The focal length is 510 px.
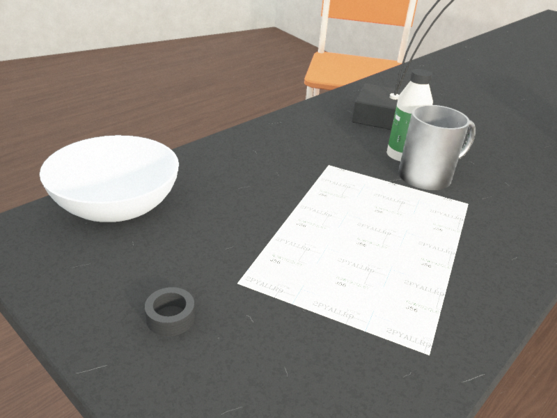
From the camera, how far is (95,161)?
2.265 feet

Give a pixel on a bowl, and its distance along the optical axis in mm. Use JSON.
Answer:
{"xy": [110, 177], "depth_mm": 695}

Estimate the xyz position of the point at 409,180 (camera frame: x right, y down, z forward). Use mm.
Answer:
(193, -42, 751)

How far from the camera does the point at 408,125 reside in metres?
0.774

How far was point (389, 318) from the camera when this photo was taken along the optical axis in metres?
0.529

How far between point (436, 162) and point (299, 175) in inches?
7.66

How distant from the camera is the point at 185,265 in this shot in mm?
576

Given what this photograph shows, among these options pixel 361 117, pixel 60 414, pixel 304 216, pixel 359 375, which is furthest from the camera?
pixel 60 414

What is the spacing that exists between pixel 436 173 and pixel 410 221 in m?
0.099

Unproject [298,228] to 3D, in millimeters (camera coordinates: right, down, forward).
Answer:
(25, 24, 647)

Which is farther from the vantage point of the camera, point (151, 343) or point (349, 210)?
point (349, 210)

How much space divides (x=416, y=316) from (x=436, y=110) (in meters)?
0.351

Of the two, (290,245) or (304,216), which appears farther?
(304,216)

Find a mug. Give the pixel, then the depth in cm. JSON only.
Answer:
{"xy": [434, 146], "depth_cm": 70.5}

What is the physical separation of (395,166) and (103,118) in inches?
90.42

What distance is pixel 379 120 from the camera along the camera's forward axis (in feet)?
2.947

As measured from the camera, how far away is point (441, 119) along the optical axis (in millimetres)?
760

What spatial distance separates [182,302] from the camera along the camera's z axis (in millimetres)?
515

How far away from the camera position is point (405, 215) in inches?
27.00
